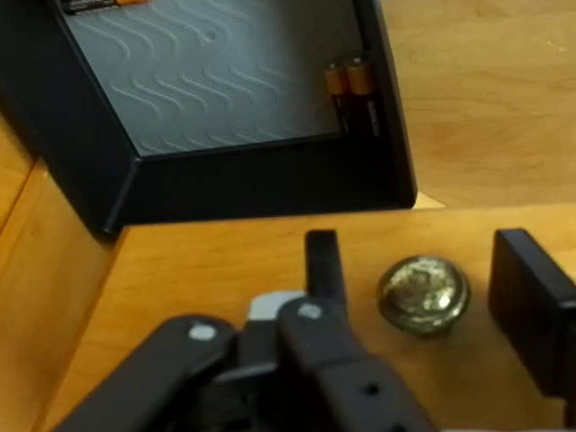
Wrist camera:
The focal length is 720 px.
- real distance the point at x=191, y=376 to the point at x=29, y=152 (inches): 10.8
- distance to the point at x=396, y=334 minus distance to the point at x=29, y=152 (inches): -7.3
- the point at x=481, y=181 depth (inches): 16.1
